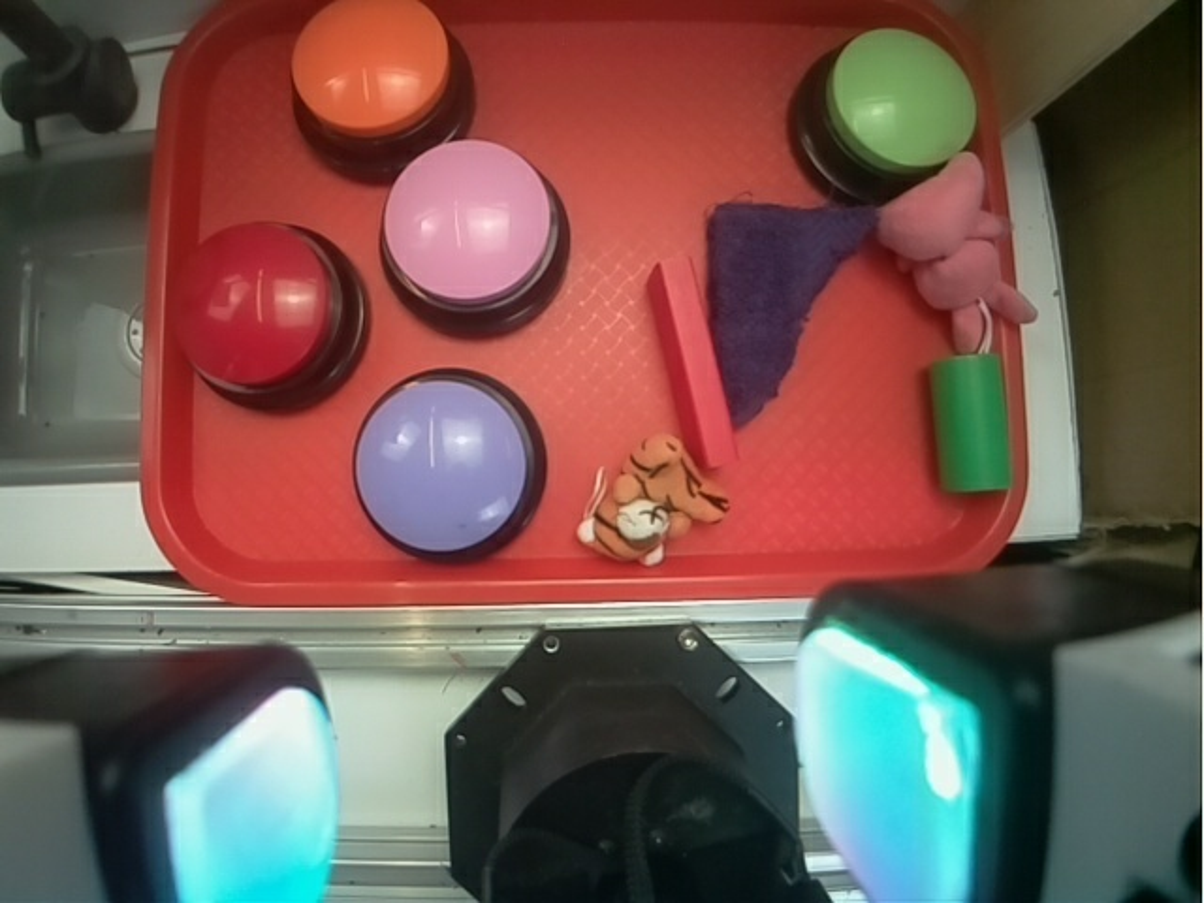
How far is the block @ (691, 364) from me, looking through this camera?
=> Approximately 261 mm.
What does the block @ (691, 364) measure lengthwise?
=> Approximately 91 mm.
